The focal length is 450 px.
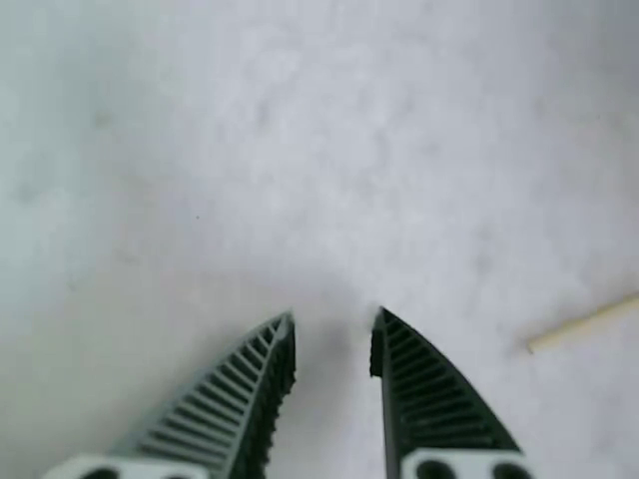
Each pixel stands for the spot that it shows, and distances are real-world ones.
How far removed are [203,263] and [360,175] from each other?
58mm

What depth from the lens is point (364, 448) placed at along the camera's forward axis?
0.428 ft

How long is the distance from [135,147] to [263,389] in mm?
96

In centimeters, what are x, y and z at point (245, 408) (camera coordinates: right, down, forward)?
(-1.5, 3.4, 9.2)

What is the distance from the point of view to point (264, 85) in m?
0.152

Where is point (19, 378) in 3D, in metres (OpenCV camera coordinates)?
(-0.095, 0.044, 0.142)

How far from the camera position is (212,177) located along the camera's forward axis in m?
0.148

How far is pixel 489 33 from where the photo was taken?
0.488ft

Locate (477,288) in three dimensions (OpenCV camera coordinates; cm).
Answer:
(4.7, 1.5, 13.5)

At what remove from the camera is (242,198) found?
146 millimetres

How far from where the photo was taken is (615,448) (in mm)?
125

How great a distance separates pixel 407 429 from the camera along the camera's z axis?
0.084m

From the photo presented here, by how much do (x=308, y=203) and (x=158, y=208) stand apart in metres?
0.049

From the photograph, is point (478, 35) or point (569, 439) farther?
point (478, 35)

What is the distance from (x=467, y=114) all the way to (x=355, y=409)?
9.8 cm

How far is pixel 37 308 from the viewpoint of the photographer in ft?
0.477

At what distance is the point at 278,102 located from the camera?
0.151m

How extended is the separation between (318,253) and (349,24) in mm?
79

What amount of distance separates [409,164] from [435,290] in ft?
0.134
